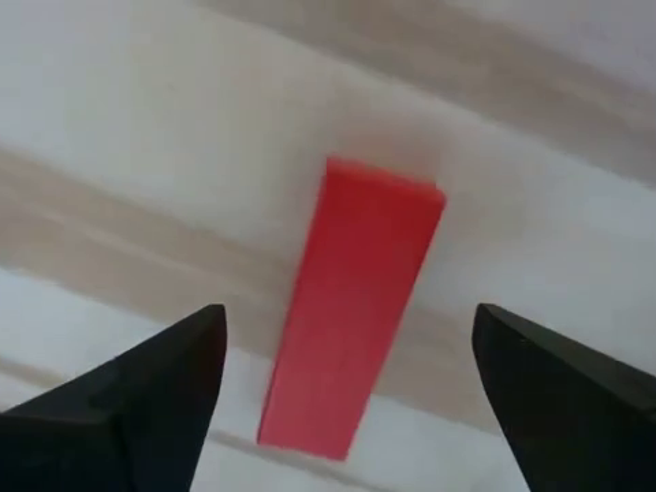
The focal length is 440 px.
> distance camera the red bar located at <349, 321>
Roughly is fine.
approx. 12 centimetres
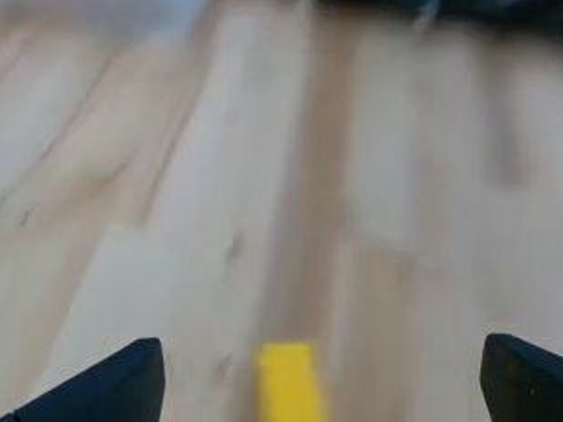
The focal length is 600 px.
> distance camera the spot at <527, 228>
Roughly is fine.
approx. 39 centimetres
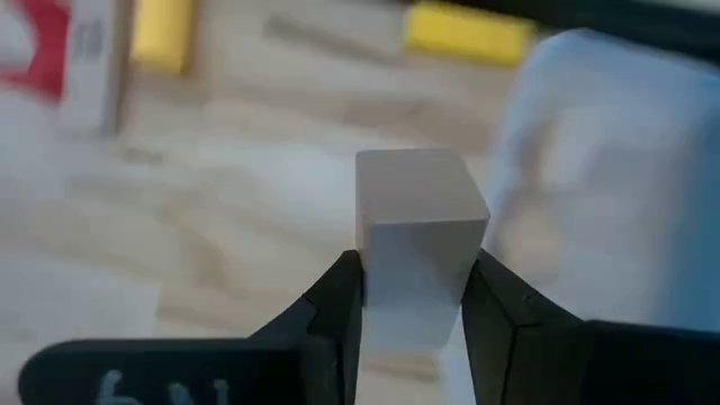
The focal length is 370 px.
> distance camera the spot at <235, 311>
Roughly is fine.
approx. 24 centimetres
